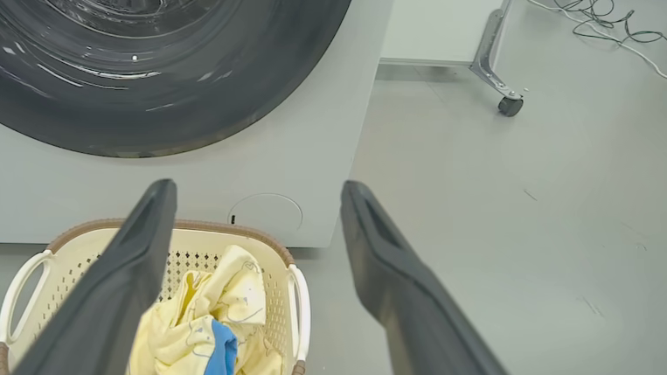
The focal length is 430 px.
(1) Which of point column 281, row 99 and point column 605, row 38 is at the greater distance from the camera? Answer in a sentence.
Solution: Of the two, point column 281, row 99 and point column 605, row 38, the farther is point column 605, row 38.
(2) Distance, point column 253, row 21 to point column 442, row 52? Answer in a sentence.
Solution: The distance of point column 253, row 21 from point column 442, row 52 is about 96.1 cm.
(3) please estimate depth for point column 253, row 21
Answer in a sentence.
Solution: The distance from the camera to point column 253, row 21 is 41.6 cm.
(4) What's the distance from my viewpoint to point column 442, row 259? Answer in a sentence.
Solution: The depth of point column 442, row 259 is 77.3 cm.
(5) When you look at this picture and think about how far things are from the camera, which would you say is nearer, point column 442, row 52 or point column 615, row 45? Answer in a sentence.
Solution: From the camera's viewpoint, the closer of point column 442, row 52 and point column 615, row 45 is point column 442, row 52.
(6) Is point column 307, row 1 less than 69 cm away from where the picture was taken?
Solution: Yep
